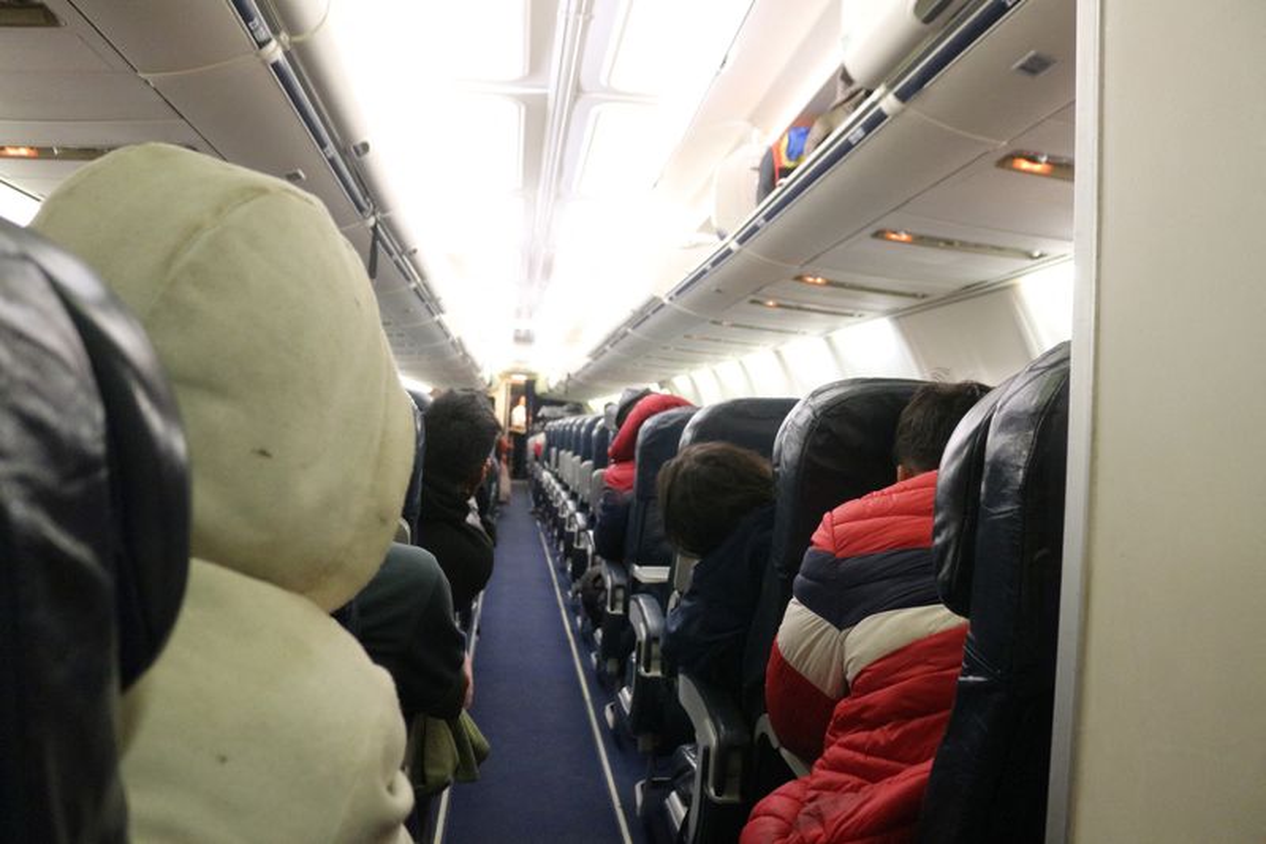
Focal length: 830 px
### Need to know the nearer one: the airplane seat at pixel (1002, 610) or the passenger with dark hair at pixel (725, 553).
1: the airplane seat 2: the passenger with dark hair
1

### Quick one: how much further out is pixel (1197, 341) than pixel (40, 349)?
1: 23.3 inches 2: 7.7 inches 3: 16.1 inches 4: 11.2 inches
3

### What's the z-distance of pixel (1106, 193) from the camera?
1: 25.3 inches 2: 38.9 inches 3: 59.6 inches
2

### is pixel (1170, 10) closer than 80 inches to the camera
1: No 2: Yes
2

